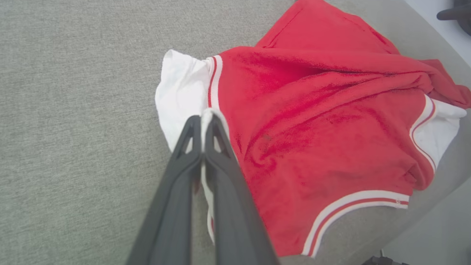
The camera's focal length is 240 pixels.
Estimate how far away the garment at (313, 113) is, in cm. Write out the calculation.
Physical span ≈ 23.8 cm
Edge pixels: (244, 46), (408, 205)
Span in the image = √((408 − 244)² + (205 − 46)²) = 228 px
Depth = focal length × physical span ÷ span in the image = 240 × 23.8 ÷ 228 = 25.1 cm
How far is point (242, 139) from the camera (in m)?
0.205
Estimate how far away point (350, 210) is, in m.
0.221
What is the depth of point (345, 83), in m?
0.267
